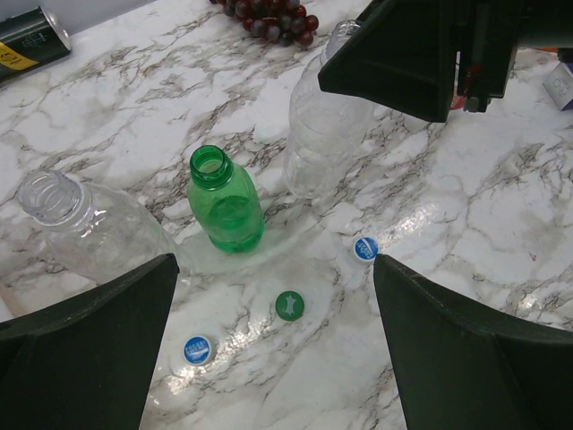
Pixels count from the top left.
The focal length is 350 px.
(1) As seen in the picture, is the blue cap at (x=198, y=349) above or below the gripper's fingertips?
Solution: Below
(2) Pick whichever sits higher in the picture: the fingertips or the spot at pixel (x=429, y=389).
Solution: The fingertips
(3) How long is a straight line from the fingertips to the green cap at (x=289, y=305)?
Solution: 215 millimeters
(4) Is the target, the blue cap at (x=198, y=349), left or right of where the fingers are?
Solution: Left
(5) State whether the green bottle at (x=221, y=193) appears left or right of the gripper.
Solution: Left
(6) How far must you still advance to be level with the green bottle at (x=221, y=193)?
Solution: 105 millimeters
